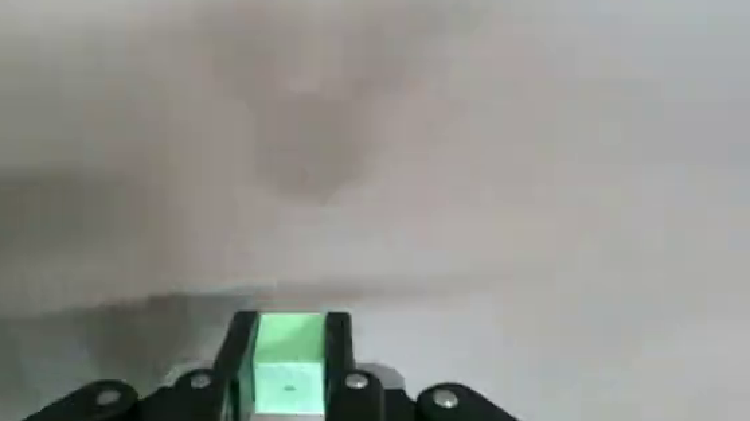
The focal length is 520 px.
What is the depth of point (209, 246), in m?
0.189
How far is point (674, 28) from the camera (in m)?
0.163
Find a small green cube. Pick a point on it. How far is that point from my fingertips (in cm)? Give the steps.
Where the fingertips would meet: at (294, 340), depth ~ 15.6 cm
Small green cube: at (288, 362), depth ~ 12.8 cm
Ahead = object depth - fingertip depth = 12.8 - 15.6 = -2.8 cm
Right of the fingertips ~ 0.0 cm
Down from the fingertips ~ -0.4 cm
Distance = sqrt(ahead**2 + right**2 + down**2) = sqrt((-2.8)**2 + 0.0**2 + (-0.4)**2) = 2.8 cm
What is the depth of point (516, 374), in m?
0.211
